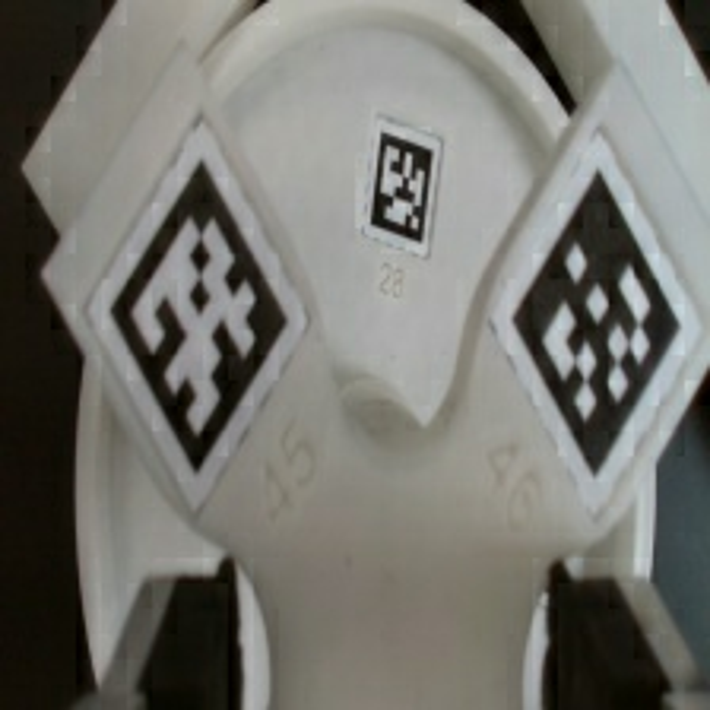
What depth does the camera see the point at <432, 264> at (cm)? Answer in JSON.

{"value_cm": 18.6}

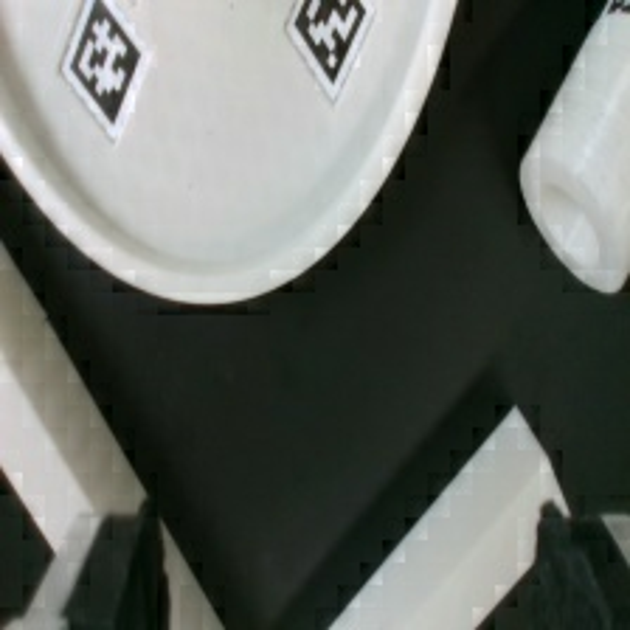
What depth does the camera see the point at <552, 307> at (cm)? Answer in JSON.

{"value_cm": 19.9}

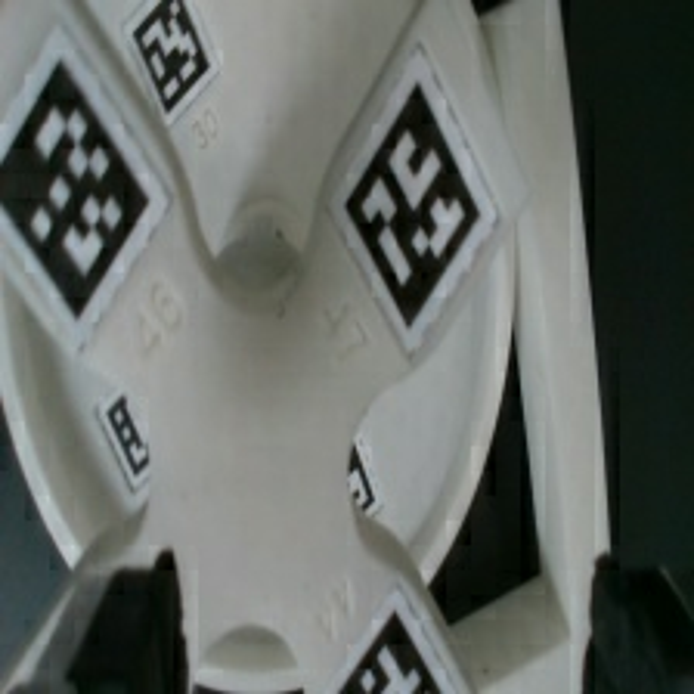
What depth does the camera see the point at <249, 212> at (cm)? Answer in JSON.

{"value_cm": 19.4}

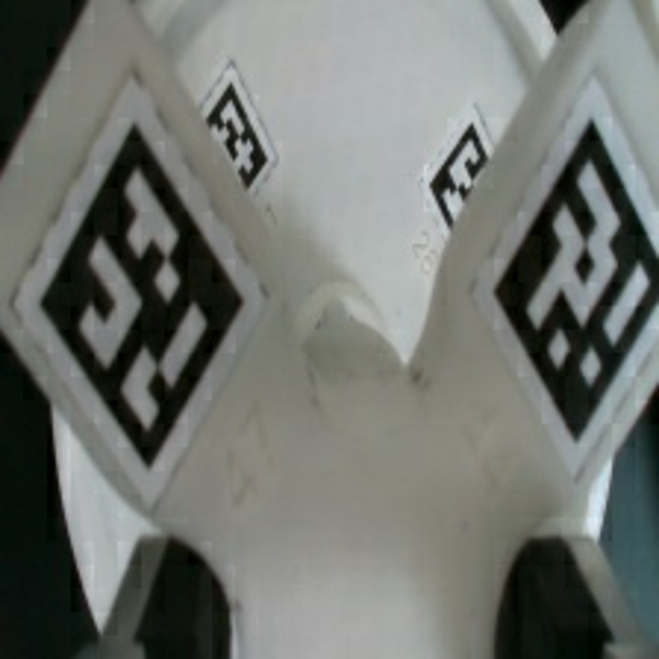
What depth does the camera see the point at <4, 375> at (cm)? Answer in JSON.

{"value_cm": 17.9}

